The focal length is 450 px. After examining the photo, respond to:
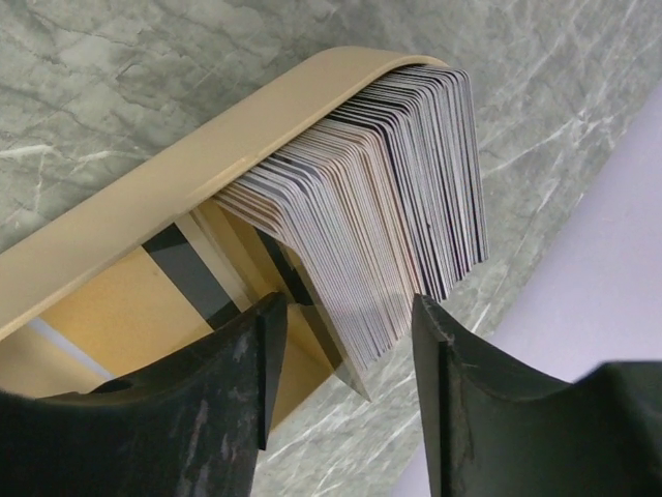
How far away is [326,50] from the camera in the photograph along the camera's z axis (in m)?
0.160

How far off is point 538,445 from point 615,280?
0.410 metres

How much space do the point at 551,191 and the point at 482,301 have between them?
0.100 metres

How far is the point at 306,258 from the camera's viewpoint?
0.422ft

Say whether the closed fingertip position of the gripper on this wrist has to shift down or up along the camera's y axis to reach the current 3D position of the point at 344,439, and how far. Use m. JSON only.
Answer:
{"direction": "down", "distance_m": 0.109}

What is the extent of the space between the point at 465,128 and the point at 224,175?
8.3 cm

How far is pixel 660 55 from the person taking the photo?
34.6 centimetres

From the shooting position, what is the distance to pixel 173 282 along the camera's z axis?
0.539 ft

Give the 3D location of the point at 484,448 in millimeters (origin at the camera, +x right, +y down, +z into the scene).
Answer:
(21, 27, 59)

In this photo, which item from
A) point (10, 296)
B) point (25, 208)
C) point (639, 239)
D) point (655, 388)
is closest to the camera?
point (655, 388)

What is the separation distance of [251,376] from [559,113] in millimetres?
277

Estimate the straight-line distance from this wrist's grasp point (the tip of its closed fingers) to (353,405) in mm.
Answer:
161

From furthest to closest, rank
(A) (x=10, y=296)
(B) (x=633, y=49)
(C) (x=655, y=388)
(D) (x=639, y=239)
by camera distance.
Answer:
1. (D) (x=639, y=239)
2. (B) (x=633, y=49)
3. (A) (x=10, y=296)
4. (C) (x=655, y=388)

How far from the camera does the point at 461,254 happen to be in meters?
0.173

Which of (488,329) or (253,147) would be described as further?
(488,329)

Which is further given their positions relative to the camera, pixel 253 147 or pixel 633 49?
pixel 633 49

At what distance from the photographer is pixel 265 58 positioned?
0.513 ft

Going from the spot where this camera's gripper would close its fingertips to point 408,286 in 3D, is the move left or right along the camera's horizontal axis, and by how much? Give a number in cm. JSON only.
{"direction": "right", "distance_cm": 2.2}

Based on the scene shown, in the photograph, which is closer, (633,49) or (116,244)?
(116,244)

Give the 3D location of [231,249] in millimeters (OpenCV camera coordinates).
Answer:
(-37, 0, 170)

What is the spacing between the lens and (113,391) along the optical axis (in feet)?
0.245

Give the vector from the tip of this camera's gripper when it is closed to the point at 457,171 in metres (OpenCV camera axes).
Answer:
(0.039, -0.045, 0.006)

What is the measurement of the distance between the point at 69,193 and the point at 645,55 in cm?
40.1

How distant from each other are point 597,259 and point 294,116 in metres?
0.379

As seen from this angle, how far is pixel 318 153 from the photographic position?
5.01 inches

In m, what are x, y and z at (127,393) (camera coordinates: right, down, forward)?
(-0.032, 0.023, 0.072)

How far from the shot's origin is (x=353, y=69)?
139 millimetres
